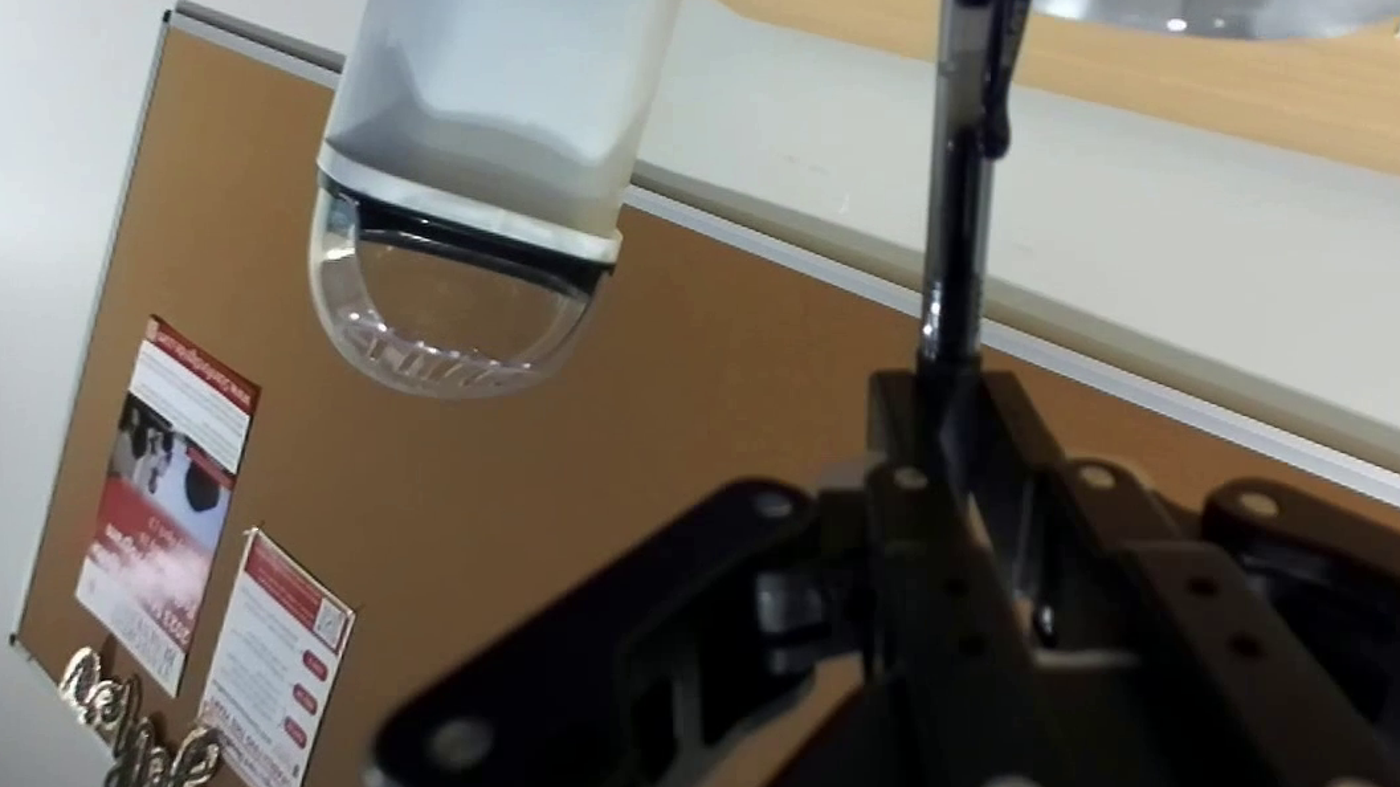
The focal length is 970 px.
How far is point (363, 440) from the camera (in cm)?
110.0
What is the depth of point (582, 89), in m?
0.42
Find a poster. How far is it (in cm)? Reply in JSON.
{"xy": [183, 425], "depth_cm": 127.1}
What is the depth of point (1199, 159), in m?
0.69
